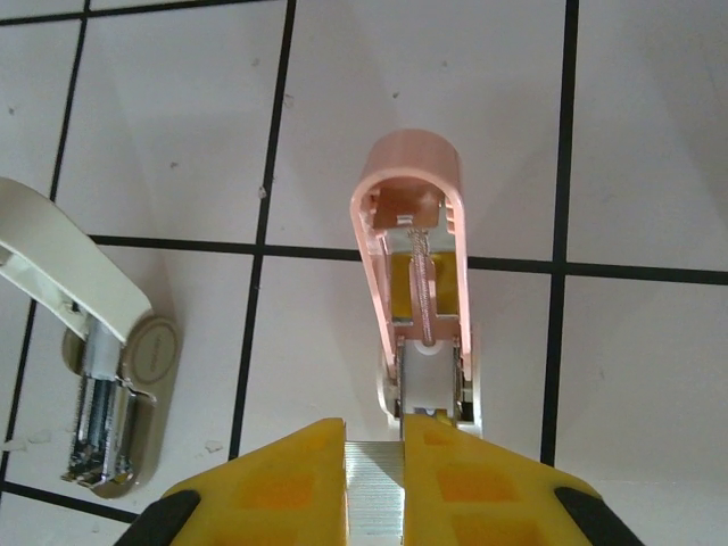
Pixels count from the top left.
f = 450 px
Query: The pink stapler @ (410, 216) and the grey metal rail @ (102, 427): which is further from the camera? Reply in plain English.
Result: Ranking the pink stapler @ (410, 216) and the grey metal rail @ (102, 427) by depth, the farther comes out as the grey metal rail.
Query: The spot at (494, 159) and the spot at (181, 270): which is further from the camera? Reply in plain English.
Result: Ranking the spot at (494, 159) and the spot at (181, 270) by depth, the farther comes out as the spot at (181, 270).
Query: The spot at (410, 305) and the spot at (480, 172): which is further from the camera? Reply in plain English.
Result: Ranking the spot at (410, 305) and the spot at (480, 172) by depth, the farther comes out as the spot at (480, 172).
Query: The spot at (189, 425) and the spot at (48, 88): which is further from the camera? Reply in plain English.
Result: Ranking the spot at (189, 425) and the spot at (48, 88) by depth, the farther comes out as the spot at (48, 88).
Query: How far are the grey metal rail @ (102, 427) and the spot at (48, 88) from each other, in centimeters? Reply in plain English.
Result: The distance from the grey metal rail @ (102, 427) to the spot at (48, 88) is 15.2 cm.
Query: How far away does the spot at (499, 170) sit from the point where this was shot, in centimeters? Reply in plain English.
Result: The spot at (499, 170) lies at roughly 14.3 cm from the camera.
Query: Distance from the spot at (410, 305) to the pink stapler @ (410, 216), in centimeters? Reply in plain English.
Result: Going straight from the pink stapler @ (410, 216) to the spot at (410, 305) covers 3.0 cm.
